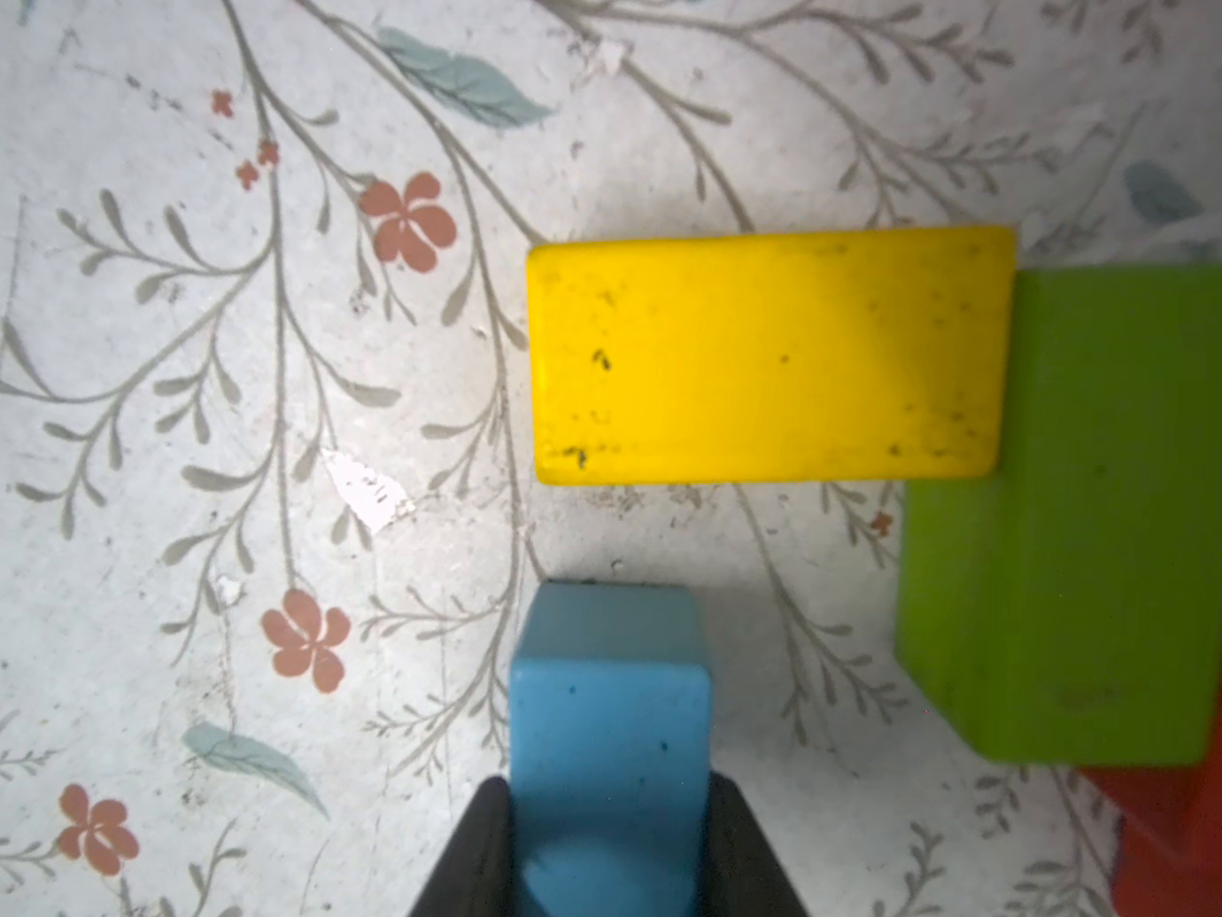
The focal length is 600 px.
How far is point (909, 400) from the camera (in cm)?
7.3
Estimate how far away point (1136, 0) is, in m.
0.089
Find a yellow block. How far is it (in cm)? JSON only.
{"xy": [748, 359], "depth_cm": 7.3}
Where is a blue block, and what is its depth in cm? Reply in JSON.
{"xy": [613, 657], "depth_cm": 8.3}
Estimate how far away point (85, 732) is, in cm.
11.8
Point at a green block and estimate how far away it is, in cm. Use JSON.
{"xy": [1067, 562], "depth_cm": 7.5}
